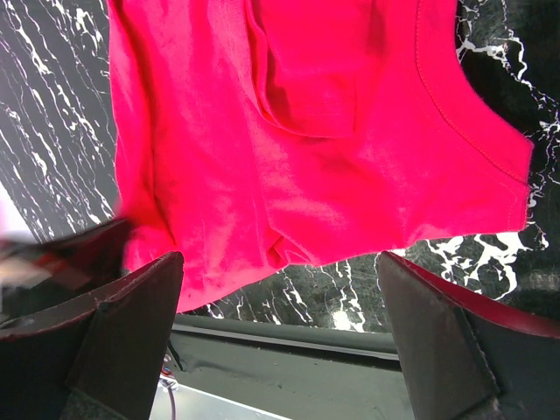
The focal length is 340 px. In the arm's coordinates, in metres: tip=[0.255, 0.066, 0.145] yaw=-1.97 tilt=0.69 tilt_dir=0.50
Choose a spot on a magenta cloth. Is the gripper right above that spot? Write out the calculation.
Magenta cloth: pixel (296, 131)
Spot straight below the gripper: (373, 177)
Gap right in the image ~ -0.048 m
Gap up in the image ~ 0.031 m
Image right, in the arm's axes = (cos(yaw), sin(yaw)) = (cos(-1.97), sin(-1.97)) = (-0.389, -0.921)
Image up, in the arm's axes = (-sin(yaw), cos(yaw)) = (0.921, -0.389)
Move = gap right * image right + gap up * image up = -0.048 * (-0.389, -0.921) + 0.031 * (0.921, -0.389) = (0.047, 0.032) m
New position = tip + move = (0.255, 0.066) + (0.047, 0.032) = (0.302, 0.098) m
Length of the move = sqrt(0.047**2 + 0.032**2) = 0.057 m
Lined up (within 0.02 m)? 0.057 >= 0.02, so no
